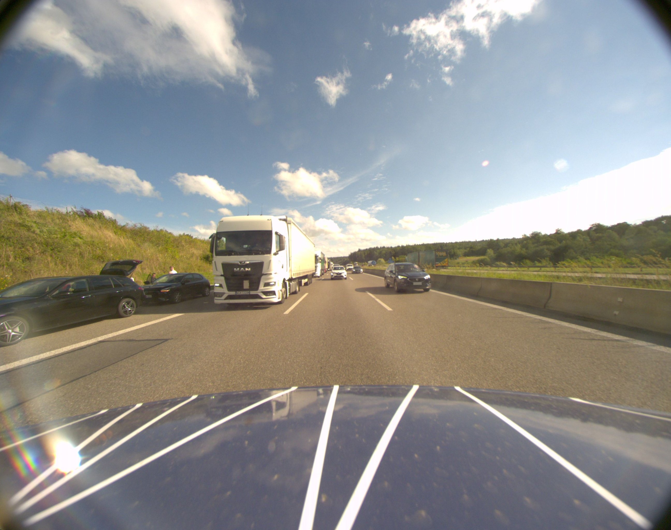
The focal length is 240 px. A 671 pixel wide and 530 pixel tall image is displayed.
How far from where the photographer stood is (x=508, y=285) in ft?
30.4

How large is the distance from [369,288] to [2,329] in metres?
14.7

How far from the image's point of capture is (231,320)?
25.5ft

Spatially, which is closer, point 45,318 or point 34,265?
point 45,318

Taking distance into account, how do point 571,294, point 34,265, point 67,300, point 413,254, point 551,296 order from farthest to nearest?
point 413,254 > point 34,265 > point 551,296 > point 571,294 > point 67,300

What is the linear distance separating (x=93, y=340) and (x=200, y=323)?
2355mm

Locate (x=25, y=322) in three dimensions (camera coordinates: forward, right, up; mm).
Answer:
(5454, -7198, -1275)

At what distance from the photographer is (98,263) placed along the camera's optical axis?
1656cm

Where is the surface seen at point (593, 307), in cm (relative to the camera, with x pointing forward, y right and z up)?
(611, 666, -103)

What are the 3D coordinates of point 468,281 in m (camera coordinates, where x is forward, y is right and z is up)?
(12.10, 6.74, -0.73)

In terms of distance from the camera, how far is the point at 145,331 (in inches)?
257

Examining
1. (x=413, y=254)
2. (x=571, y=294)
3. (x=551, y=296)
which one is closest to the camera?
(x=571, y=294)

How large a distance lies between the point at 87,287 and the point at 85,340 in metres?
1.96

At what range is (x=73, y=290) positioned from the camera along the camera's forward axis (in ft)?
25.0

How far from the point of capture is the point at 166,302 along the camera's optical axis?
1046 centimetres

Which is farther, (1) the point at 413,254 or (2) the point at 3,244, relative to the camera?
(1) the point at 413,254

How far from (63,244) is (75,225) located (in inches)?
235

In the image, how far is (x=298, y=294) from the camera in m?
14.2

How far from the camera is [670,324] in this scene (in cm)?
468

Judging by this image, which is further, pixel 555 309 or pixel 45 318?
pixel 555 309

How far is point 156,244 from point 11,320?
25826mm

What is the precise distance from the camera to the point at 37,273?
12071 millimetres

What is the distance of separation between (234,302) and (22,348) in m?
4.80
